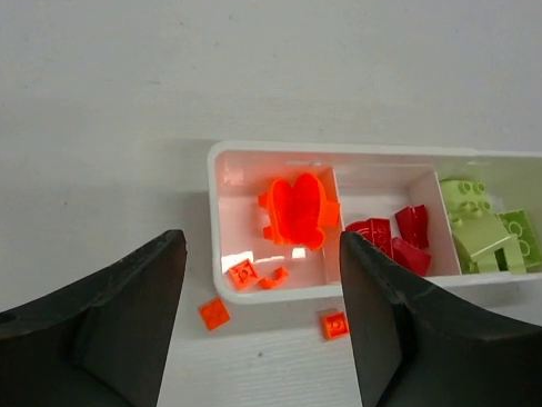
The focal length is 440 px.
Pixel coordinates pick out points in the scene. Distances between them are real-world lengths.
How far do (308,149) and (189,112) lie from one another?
11.0 centimetres

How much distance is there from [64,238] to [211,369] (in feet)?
0.410

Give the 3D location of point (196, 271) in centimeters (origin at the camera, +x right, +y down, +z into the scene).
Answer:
(-5.0, 4.6, 29.5)

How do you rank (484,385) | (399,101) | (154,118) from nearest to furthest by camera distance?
(484,385), (154,118), (399,101)

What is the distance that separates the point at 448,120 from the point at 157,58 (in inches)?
10.55

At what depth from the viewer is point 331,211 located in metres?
0.287

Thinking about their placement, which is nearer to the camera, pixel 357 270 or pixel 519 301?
pixel 357 270

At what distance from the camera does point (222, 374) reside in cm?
27.7

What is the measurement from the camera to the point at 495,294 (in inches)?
13.84

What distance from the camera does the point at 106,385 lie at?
8.4cm

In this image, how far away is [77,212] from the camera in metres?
0.288

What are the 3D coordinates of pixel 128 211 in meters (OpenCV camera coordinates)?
(-0.096, 0.005, 0.297)

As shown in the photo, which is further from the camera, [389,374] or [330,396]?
[330,396]

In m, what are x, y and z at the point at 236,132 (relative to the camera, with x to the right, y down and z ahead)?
(-0.027, -0.055, 0.339)

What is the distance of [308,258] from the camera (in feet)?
1.032

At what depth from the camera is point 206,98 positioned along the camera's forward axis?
34.3 centimetres

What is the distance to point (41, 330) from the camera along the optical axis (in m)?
0.067

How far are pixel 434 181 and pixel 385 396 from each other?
26.0 centimetres

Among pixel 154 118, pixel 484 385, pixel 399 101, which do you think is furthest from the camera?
pixel 399 101

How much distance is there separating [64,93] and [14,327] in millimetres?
283

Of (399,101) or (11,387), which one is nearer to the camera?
(11,387)

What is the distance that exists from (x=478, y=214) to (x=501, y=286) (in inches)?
3.43

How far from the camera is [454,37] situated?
0.449 metres
